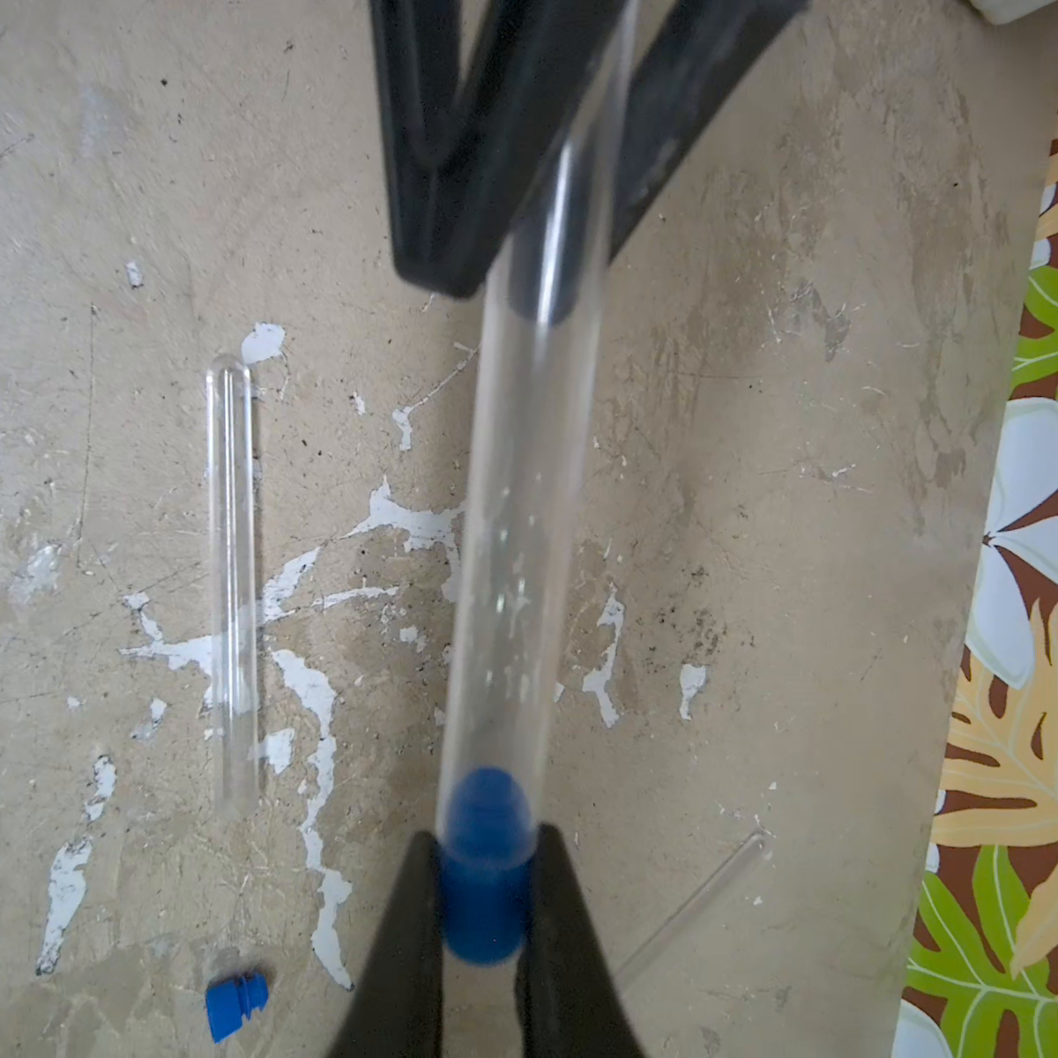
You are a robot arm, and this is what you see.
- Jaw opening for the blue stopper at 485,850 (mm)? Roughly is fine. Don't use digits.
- Twelve millimetres
